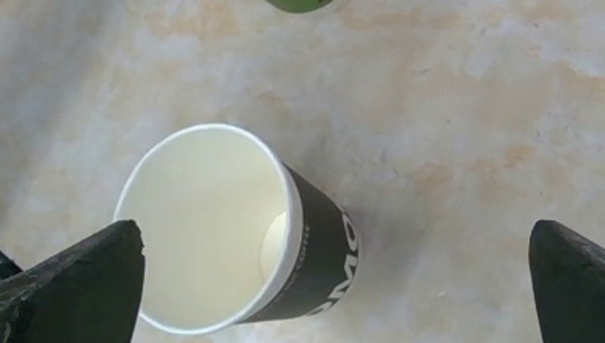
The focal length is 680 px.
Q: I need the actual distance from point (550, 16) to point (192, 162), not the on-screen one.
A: 20.1cm
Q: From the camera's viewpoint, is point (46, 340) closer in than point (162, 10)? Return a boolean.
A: True
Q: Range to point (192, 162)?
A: 31.8cm
